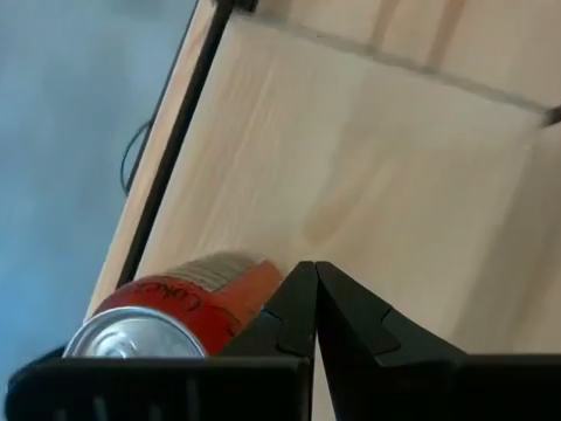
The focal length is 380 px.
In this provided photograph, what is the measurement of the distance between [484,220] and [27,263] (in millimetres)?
1418

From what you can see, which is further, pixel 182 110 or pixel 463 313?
pixel 182 110

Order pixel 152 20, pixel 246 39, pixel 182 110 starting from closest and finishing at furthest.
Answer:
pixel 246 39 → pixel 182 110 → pixel 152 20

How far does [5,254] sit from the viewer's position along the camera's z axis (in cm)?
126.1

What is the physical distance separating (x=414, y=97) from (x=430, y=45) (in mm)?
68

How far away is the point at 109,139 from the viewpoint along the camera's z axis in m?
1.200

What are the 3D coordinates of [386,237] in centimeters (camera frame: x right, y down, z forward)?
(6.2, 1.6, 22.2)

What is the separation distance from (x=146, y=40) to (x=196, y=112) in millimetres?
1116

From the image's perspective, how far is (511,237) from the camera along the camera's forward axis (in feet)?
0.692

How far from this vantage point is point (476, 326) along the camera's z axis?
0.215 meters

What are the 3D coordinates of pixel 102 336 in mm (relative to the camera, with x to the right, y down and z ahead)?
(-58, 41, 123)

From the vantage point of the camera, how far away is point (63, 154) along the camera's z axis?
122.6 centimetres

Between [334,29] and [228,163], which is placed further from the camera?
[334,29]

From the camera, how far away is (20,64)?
1258 millimetres

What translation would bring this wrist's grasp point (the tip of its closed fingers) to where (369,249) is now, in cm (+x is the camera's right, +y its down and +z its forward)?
(4.2, 0.3, 11.4)

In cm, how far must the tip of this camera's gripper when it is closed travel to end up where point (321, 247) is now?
12.0

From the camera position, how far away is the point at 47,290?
123.5 cm

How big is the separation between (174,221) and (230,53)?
0.111 metres

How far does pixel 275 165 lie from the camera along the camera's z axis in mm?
232

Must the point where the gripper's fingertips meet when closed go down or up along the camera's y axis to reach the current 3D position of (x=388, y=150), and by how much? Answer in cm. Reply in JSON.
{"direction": "up", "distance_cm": 5.5}

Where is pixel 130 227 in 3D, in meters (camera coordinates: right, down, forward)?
(-0.113, 0.013, 0.285)

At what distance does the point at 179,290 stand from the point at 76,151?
50.00 inches

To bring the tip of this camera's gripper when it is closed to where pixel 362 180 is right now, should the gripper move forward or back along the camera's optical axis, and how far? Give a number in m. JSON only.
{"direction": "forward", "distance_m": 0.114}

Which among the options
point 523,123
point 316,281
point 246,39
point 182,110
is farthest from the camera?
point 182,110

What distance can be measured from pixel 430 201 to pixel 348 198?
4.7cm

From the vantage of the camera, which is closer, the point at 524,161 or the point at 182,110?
the point at 524,161

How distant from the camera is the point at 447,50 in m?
0.257
